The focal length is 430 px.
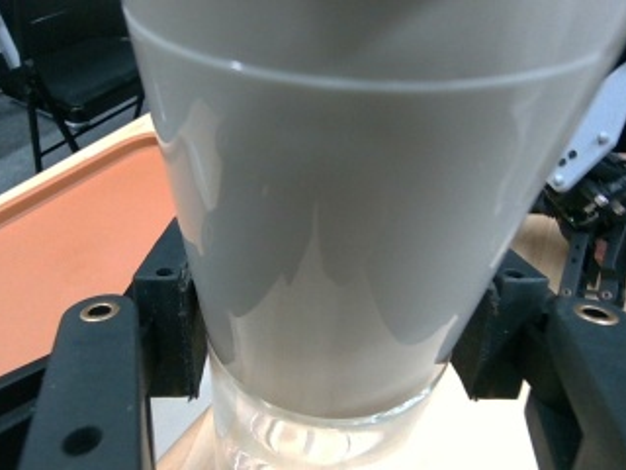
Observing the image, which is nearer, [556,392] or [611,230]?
[556,392]

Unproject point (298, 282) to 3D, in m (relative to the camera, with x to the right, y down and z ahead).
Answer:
(-0.002, 0.007, 0.060)

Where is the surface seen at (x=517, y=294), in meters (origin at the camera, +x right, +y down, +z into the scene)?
(0.038, 0.011, 0.083)

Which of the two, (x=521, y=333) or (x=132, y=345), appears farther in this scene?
(x=521, y=333)

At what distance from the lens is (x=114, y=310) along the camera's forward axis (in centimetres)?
7.1

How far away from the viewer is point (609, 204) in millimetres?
288

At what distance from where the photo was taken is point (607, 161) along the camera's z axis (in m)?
0.284

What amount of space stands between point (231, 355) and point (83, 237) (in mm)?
229

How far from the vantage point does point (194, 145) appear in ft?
0.168

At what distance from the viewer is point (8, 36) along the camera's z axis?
160.3 cm

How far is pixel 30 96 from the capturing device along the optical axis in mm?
1002

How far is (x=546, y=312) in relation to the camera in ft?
0.276

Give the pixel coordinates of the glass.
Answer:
(339, 243)

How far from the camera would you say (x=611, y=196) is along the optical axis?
11.12 inches

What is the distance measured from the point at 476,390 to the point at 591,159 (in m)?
0.234

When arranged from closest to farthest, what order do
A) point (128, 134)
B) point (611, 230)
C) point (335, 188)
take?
point (335, 188) < point (611, 230) < point (128, 134)

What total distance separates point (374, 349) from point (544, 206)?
1.043 ft

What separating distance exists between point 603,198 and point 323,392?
0.279 metres
